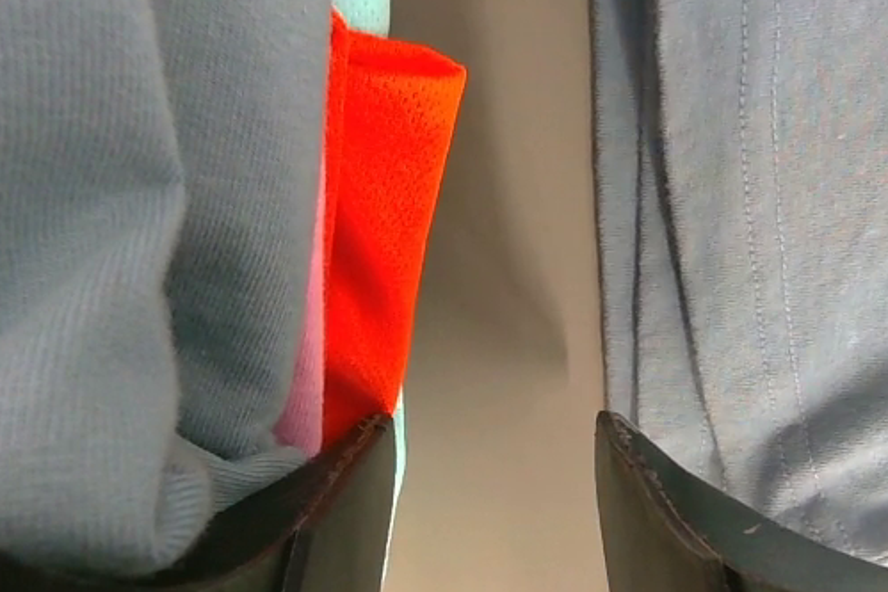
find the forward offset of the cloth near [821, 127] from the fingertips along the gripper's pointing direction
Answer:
31 millimetres
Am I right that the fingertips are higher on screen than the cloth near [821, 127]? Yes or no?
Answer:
no
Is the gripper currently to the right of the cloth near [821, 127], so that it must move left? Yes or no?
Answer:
no
